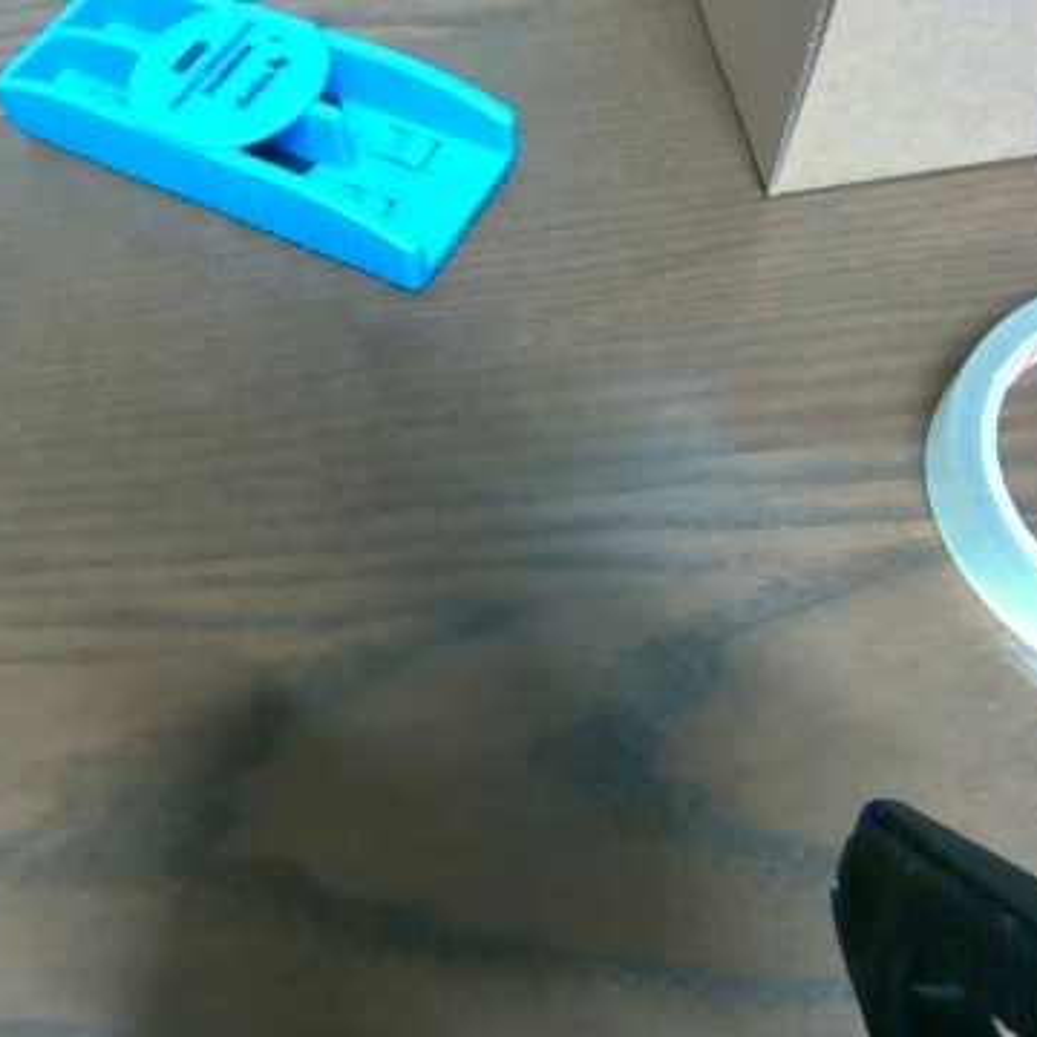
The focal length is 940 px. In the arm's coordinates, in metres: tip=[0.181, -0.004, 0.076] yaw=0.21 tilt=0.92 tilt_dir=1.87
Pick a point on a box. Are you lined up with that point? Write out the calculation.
Box: pixel (891, 87)
Going straight down, the gripper lands at: (447, 910)
Error right in the picture ≈ 0.107 m
Error up in the picture ≈ 0.170 m
Picture right, in the arm's axes = (cos(yaw), sin(yaw)) = (cos(0.21), sin(0.21)) = (0.978, 0.208)
Picture up, in the arm's axes = (-sin(yaw), cos(yaw)) = (-0.208, 0.978)
Move = error right × picture right + error up × picture up = 0.107 × (0.978, 0.208) + 0.170 × (-0.208, 0.978) = (0.069, 0.189) m
Goal = tip + move = (0.181, -0.004) + (0.069, 0.189) = (0.250, 0.185) m
Length of the move = √(0.069² + 0.189²) = 0.201 m
Lined up (within 0.02 m)? 0.201 ≥ 0.02, so no
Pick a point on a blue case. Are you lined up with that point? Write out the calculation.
Blue case: pixel (231, 102)
Going straight down, the gripper lands at: (447, 910)
Error right in the picture ≈ -0.049 m
Error up in the picture ≈ 0.187 m
Picture right, in the arm's axes = (cos(yaw), sin(yaw)) = (cos(0.21), sin(0.21)) = (0.978, 0.208)
Picture up, in the arm's axes = (-sin(yaw), cos(yaw)) = (-0.208, 0.978)
Move = error right × picture right + error up × picture up = -0.049 × (0.978, 0.208) + 0.187 × (-0.208, 0.978) = (-0.087, 0.173) m
Goal = tip + move = (0.181, -0.004) + (-0.087, 0.173) = (0.094, 0.169) m
Length of the move = √((-0.087)² + 0.173²) = 0.194 m
Lined up (within 0.02 m)? 0.194 ≥ 0.02, so no
